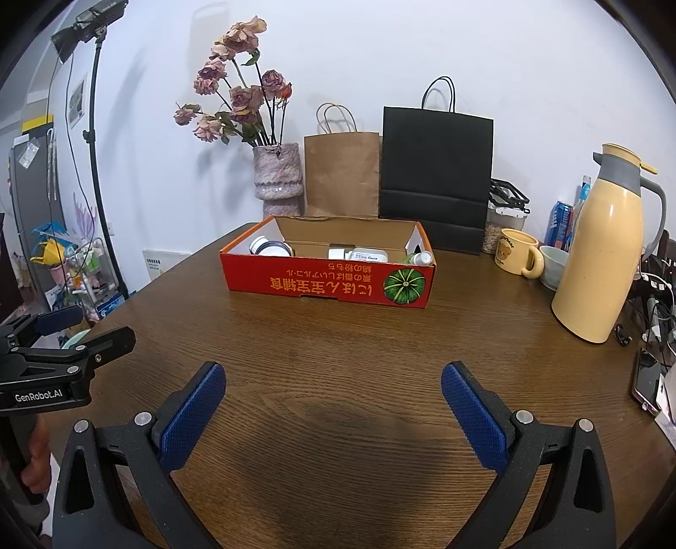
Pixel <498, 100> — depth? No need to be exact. Approx. 17 inches
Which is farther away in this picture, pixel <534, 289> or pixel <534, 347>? Pixel <534, 289>
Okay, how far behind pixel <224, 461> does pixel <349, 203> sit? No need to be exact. Approx. 18 inches
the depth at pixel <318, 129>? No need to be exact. Approx. 24 inches
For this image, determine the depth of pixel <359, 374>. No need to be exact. Approx. 10 inches
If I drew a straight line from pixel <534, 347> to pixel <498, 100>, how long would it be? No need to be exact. Approx. 24 inches
